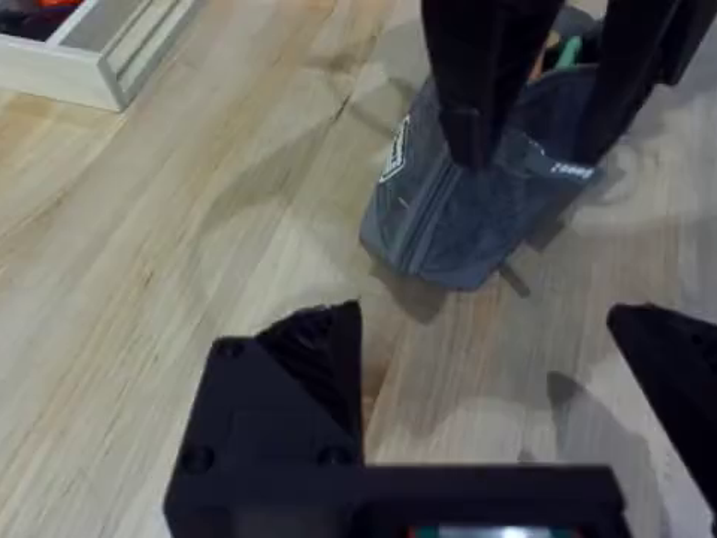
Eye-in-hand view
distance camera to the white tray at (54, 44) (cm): 35.7
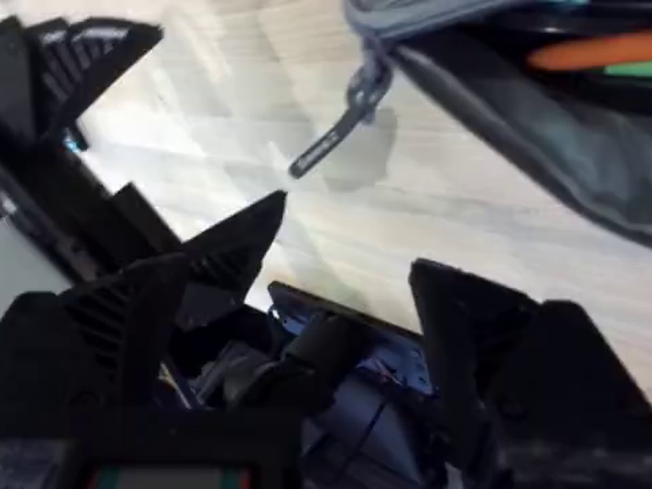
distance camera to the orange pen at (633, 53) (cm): 16.3
